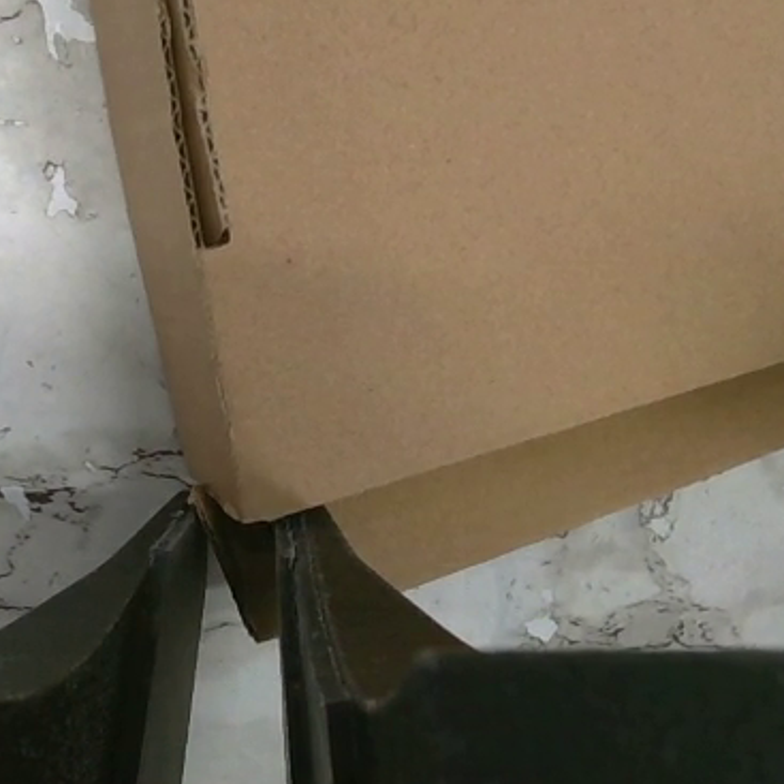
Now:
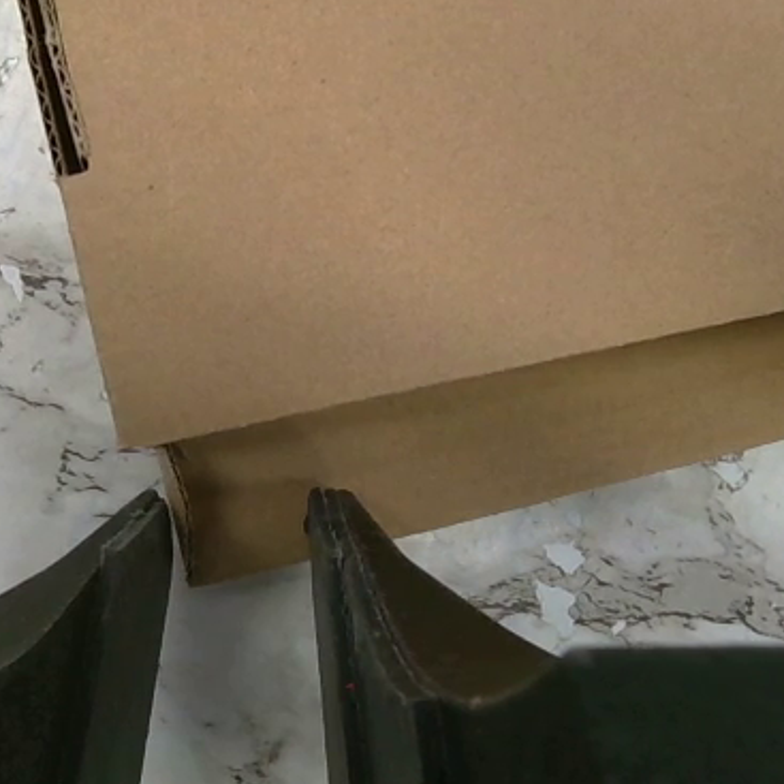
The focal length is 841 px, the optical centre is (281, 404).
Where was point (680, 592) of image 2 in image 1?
[630, 632]
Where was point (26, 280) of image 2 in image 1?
[31, 497]
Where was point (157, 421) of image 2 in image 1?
moved
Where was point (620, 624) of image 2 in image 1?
hidden
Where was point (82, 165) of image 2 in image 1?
moved
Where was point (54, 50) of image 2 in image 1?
moved
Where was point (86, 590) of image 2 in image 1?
on the gripper
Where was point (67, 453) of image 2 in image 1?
hidden
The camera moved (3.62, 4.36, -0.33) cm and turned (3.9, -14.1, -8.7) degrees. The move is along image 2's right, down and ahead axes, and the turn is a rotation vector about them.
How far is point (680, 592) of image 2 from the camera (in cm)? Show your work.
Match in image 1: (630, 632)
Lens distortion: small
Without the rotation = (630, 632) rotated by (-3.9, 14.1, 8.7) degrees = (866, 810)
Shift in y = 810 - 592 = 218 px
Pixels from centre = 810 - 404 = 406 px
Depth = (focal length * move down - pixels from centre * move ahead) / shift = (841 * 4.36 - 406 * (-0.33)) / 218 = (3666.76 - (-133.98)) / 218 = 3800.74 / 218 = 17.4 cm
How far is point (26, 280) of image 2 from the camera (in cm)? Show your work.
Match in image 1: (31, 497)
Lens distortion: small
Without the rotation = (31, 497) rotated by (-3.9, 14.1, 8.7) degrees = (228, 528)
Shift in y = 528 - 280 = 248 px
Pixels from centre = 528 - 404 = 124 px
Depth = (focal length * move down - pixels from centre * move ahead) / shift = (841 * 4.36 - 124 * (-0.33)) / 248 = (3666.76 - (-40.92)) / 248 = 3707.68 / 248 = 15.0 cm
